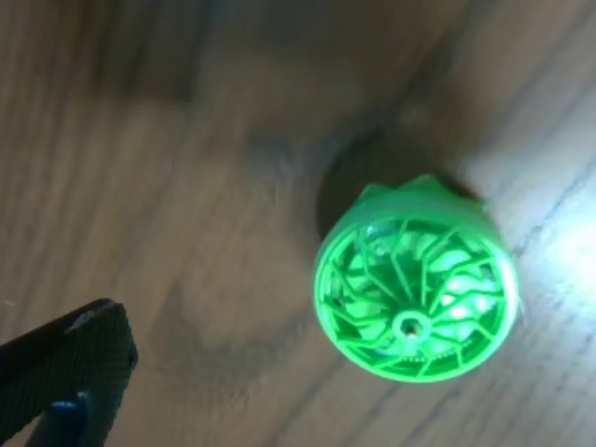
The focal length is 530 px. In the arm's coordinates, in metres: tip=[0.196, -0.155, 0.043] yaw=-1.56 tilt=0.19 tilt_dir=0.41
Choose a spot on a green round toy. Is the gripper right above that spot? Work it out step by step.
Green round toy: pixel (417, 284)
Going straight down, the gripper lands at: (384, 273)
Gap right in the picture ≈ 0.007 m
Gap up in the picture ≈ -0.003 m
Picture right, in the arm's axes = (cos(yaw), sin(yaw)) = (cos(-1.56), sin(-1.56)) = (0.011, -1.000)
Picture up, in the arm's axes = (-sin(yaw), cos(yaw)) = (1.000, 0.011)
Move = gap right * picture right + gap up * picture up = 0.007 * (0.011, -1.000) + (-0.003) * (1.000, 0.011) = (-0.003, -0.007) m
Goal = tip + move = (0.196, -0.155) + (-0.003, -0.007) = (0.193, -0.162) m
Length of the move = sqrt((-0.003)^2 + (-0.007)^2) = 0.008 m
Lined up (within 0.02 m)? 0.008 < 0.02, so yes
